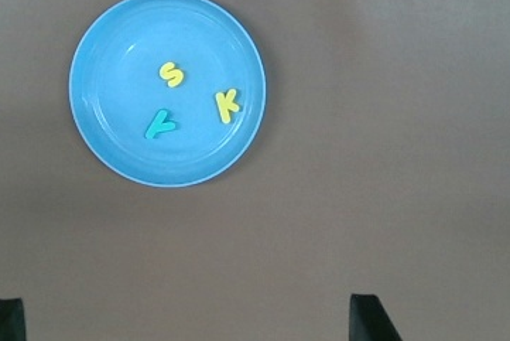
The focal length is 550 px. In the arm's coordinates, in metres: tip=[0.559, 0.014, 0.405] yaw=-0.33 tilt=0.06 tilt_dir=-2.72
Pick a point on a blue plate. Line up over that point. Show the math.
Blue plate: at (165, 132)
Where the gripper would land: (233, 108)
Gap right in the image ≈ -0.070 m
Gap up in the image ≈ -0.024 m
Image right, in the arm's axes = (cos(yaw), sin(yaw)) = (cos(-0.33), sin(-0.33)) = (0.946, -0.324)
Image up, in the arm's axes = (-sin(yaw), cos(yaw)) = (0.324, 0.946)
Move = gap right × image right + gap up × image up = -0.070 × (0.946, -0.324) + (-0.024) × (0.324, 0.946) = (-0.074, 0.000) m
New position = tip + move = (0.559, 0.014) + (-0.074, 0.000) = (0.485, 0.014) m
Length of the move = √((-0.074)² + 0.000²) = 0.074 m
Lined up before the move (within 0.02 m)? 0.074 ≥ 0.02, so no
